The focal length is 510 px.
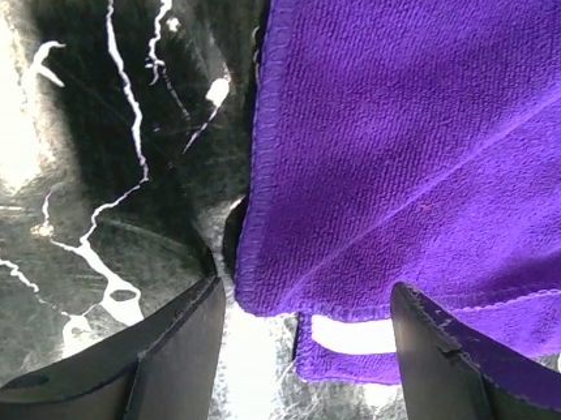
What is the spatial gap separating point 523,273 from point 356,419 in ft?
0.308

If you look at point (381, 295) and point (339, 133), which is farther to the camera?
point (381, 295)

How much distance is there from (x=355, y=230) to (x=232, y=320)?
0.174ft

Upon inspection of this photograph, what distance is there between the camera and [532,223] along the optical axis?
0.541 ft

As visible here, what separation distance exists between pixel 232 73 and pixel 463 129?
0.205ft

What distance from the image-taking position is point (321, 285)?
155 mm

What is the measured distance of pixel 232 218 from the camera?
0.483 ft

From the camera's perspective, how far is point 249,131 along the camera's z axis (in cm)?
13.5

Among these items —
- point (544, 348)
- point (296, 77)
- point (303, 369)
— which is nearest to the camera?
point (296, 77)

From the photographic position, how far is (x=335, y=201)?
13.9 cm

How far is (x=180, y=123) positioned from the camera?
0.130 m

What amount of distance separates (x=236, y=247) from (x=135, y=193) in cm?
3.4

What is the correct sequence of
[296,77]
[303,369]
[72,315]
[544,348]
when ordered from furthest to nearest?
1. [544,348]
2. [303,369]
3. [72,315]
4. [296,77]

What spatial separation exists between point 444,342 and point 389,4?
3.14 inches

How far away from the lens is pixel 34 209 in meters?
0.131

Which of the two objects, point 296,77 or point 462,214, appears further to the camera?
point 462,214

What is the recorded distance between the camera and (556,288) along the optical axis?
0.173 m

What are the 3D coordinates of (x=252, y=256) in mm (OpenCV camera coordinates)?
(-8, 13, 142)

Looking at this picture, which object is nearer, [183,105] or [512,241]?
[183,105]

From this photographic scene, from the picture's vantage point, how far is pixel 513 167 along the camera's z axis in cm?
15.3

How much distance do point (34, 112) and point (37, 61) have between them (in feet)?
0.038

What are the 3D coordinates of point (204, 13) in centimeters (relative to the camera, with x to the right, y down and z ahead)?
(-1.7, -4.5, 11.9)

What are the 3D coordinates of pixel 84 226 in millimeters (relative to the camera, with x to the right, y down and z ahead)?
(-51, 4, 137)
